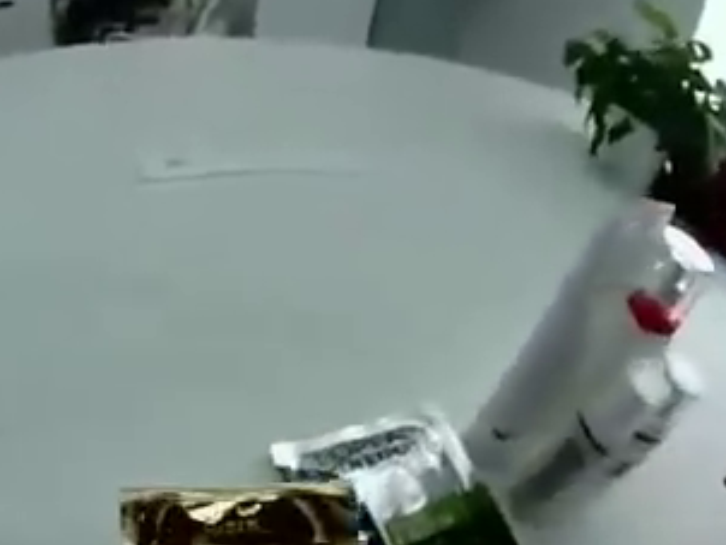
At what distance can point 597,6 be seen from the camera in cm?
218.0

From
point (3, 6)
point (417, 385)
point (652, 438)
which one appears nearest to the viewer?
point (652, 438)

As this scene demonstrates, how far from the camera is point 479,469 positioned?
293 millimetres

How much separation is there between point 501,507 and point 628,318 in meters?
0.133

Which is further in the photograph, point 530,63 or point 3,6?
point 530,63

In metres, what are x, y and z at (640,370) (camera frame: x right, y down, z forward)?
(0.141, 0.041, 0.223)

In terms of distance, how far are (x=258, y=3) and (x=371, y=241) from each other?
250.1cm

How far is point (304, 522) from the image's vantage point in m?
0.113

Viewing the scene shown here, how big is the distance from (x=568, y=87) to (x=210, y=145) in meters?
2.492

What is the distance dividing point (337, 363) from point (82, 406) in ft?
0.545

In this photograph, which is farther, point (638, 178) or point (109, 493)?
point (638, 178)

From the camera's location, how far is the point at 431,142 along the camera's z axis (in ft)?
2.333

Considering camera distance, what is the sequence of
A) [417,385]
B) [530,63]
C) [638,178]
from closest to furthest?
[417,385]
[638,178]
[530,63]

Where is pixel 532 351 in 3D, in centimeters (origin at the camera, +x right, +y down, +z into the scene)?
(9.1, 3.8, 25.7)

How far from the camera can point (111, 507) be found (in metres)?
0.214

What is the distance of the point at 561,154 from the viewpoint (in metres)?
0.880

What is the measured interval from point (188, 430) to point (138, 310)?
0.346 ft

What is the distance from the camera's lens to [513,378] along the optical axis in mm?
273

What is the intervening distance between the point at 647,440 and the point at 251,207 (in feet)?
1.222

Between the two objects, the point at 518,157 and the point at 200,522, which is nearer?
the point at 200,522

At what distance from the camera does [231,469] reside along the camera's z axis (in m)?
0.253

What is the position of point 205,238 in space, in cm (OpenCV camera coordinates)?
(-12.8, -2.9, 40.5)

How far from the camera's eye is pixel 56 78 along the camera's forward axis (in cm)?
66.4
